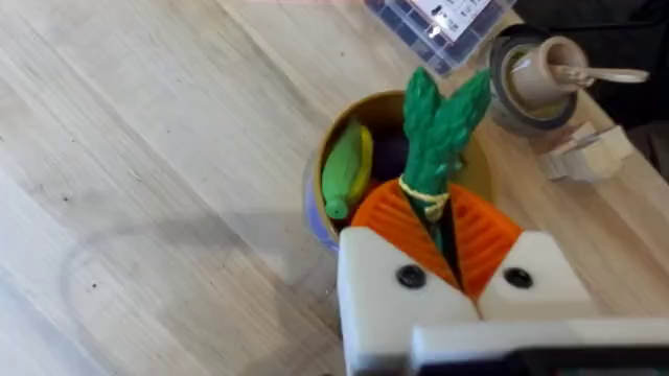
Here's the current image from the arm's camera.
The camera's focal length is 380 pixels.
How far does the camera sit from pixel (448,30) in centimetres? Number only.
42.0
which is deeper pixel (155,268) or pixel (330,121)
pixel (330,121)
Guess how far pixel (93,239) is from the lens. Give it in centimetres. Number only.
30.6
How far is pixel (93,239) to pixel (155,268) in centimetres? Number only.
5.3
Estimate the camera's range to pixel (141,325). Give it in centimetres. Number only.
29.9
